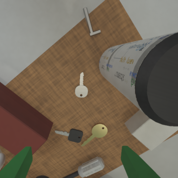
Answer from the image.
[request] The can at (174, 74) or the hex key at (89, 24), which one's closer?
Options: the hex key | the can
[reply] the can
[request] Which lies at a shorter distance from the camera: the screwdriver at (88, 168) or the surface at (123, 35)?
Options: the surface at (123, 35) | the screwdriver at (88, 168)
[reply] the surface at (123, 35)
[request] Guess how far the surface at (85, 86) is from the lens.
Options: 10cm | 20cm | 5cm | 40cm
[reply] 20cm
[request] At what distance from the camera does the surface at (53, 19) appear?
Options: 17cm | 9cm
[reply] 17cm
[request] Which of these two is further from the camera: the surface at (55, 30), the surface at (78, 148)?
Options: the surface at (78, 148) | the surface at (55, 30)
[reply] the surface at (78, 148)
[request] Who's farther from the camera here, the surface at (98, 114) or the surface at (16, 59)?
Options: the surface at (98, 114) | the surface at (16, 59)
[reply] the surface at (98, 114)
